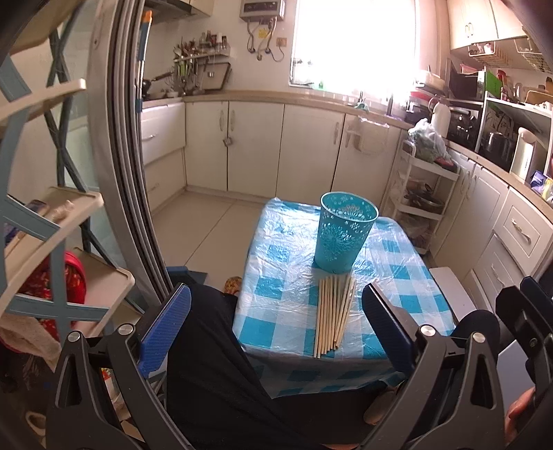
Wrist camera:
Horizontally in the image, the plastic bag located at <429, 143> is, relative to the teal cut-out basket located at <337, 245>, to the right.
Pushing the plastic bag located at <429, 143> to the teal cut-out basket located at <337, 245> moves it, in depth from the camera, closer
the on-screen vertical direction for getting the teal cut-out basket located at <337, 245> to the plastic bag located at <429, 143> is up
